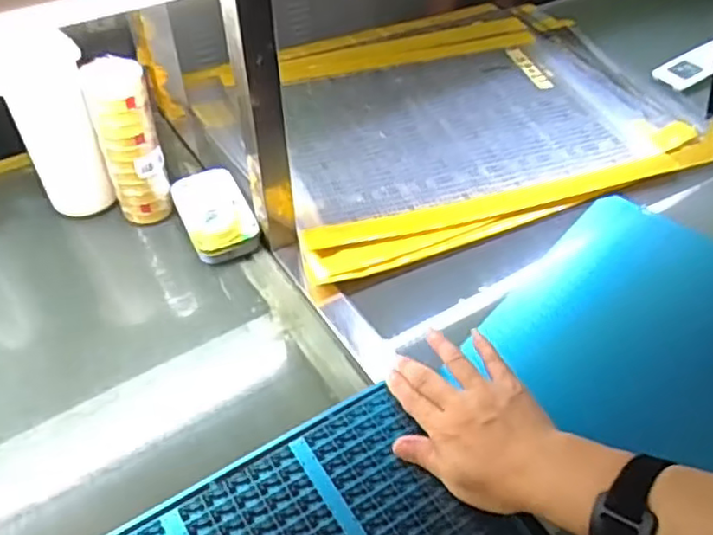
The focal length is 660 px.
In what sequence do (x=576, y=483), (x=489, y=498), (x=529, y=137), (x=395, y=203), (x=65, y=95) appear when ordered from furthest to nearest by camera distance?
(x=529, y=137) > (x=395, y=203) > (x=65, y=95) > (x=489, y=498) > (x=576, y=483)

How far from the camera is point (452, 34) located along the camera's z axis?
3.061 feet

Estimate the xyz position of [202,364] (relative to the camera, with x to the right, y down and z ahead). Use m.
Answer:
(-0.130, 0.082, 0.564)

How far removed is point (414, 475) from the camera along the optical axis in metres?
0.487

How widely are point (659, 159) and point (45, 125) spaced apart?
0.620 metres

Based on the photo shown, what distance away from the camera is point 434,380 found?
50.2 centimetres

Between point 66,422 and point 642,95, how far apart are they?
2.430ft

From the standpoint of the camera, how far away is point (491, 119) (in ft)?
2.574

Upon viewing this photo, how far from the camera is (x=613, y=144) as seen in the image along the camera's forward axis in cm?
74.3

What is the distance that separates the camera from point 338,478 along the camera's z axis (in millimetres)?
486

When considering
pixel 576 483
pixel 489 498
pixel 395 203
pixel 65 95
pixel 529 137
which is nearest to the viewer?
pixel 576 483

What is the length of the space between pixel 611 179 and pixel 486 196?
0.455 ft

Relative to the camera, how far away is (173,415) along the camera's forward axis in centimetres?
53.1

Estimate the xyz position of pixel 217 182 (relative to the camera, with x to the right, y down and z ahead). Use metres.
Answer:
(-0.142, -0.088, 0.690)

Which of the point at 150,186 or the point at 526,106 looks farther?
the point at 526,106

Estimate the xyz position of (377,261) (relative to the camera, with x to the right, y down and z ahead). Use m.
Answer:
(0.021, -0.006, 0.640)

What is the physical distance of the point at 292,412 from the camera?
20.95 inches

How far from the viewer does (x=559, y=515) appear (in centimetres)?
39.0

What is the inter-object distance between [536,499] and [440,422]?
0.094 m

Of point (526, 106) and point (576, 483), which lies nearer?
point (576, 483)

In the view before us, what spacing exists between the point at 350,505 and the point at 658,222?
0.457m

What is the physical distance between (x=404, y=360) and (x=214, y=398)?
157 millimetres

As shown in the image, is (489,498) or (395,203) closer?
(489,498)
